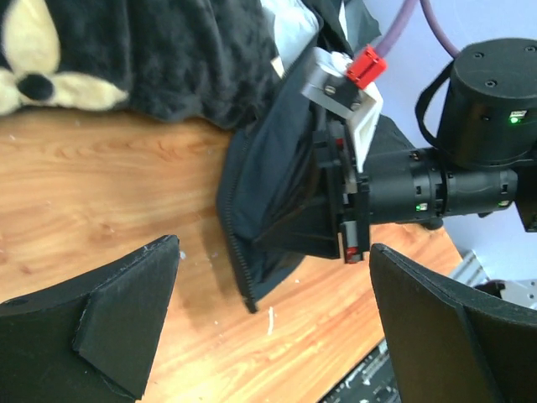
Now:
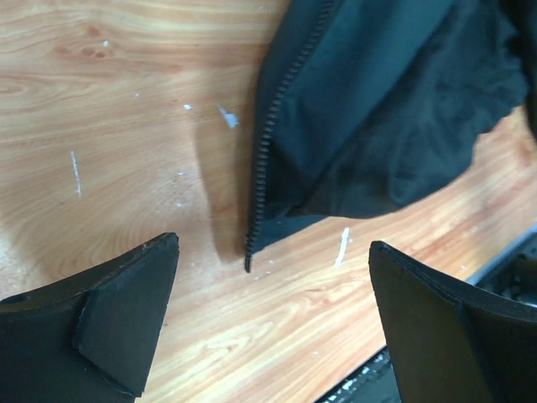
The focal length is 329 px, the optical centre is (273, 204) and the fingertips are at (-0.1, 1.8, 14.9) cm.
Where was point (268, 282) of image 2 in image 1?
[220, 349]
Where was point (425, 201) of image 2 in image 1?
[328, 281]
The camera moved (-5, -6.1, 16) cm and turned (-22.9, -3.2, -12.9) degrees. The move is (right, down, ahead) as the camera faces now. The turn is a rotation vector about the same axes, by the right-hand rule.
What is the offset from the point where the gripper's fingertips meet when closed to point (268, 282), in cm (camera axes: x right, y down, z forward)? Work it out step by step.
In image 1: (220, 349)
Lens distortion: small
Corrected for the turn = (220, 349) rotated by (22.9, 3.2, 12.9) degrees = (228, 198)
Disparity in y = 198 - 282 = -84 px
Pixels from centre = 198 - 204 = -6 px
Depth = (focal length * move down - pixels from centre * move ahead) / disparity = (329 * (-6.1) - (-6) * 16) / (-84) = (-2006.9 - (-96)) / (-84) = -1910.9 / (-84) = 22.7 cm
Right of the camera = (x - centre x) * depth / focal length = (268 - 273) * 22.7 / 329 = -0.3 cm
Down from the camera = (y - centre y) * depth / focal length = (282 - 204) * 22.7 / 329 = 5.4 cm
Offset = (right, down, depth) - fingertips = (-0.3, 5.4, 22.7) - (-0.1, 1.8, 14.9) = (-0.2, 3.6, 7.8) cm
Would closing now pinch that exact spot? no
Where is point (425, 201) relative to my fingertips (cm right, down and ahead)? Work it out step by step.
In image 1: (328, 281)
Lens distortion: small
Corrected for the turn = (328, 281) rotated by (22.9, 3.2, 12.9) degrees = (342, 161)
Disparity in x = 342 - 425 = -83 px
Pixels from centre = 342 - 273 = 69 px
Depth = (focal length * move right - pixels from centre * move ahead) / disparity = (329 * (-5) - 69 * 16) / (-83) = (-1645 - 1104) / (-83) = -2749 / (-83) = 33.1 cm
Right of the camera ~ 15.4 cm
Down from the camera ~ -0.3 cm
Offset = (right, down, depth) - fingertips = (15.4, -0.3, 33.1) - (-0.1, 1.8, 14.9) = (15.5, -2.1, 18.2) cm
Would closing now pinch that exact spot? no
